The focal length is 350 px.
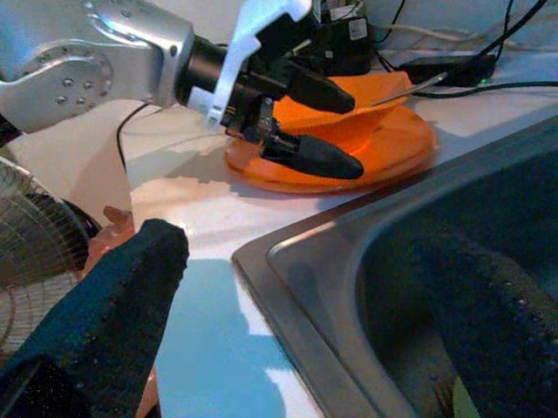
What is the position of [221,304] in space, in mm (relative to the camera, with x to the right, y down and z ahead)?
(-36, 64, 224)

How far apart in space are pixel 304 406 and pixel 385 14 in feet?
2.30

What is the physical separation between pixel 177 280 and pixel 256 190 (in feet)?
0.84

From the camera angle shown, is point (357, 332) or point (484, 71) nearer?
point (357, 332)

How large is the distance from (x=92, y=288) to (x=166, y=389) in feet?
0.45

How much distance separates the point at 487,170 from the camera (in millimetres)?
303

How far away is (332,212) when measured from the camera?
0.926ft

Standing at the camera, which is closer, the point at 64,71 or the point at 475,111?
the point at 64,71

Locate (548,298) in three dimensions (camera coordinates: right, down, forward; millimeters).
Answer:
(51, 18, 66)

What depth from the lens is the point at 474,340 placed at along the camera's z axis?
75 millimetres

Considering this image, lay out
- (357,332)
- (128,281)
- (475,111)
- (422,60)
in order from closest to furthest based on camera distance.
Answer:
1. (128,281)
2. (357,332)
3. (475,111)
4. (422,60)

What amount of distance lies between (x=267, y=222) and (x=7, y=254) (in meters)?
0.44

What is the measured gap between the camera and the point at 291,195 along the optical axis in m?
0.32

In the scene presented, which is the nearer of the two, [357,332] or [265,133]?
[357,332]

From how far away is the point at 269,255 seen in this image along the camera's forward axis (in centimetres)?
25.2

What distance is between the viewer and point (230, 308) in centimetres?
21.9

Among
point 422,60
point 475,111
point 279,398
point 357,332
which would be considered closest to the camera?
point 279,398

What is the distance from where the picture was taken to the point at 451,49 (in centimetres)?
55.0

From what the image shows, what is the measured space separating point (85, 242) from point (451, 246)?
58.6 cm

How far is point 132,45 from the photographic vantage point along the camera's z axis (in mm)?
210

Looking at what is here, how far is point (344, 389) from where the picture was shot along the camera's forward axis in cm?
15.8

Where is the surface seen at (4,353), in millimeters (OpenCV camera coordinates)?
(-407, 222, 522)

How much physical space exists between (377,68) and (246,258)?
583 millimetres
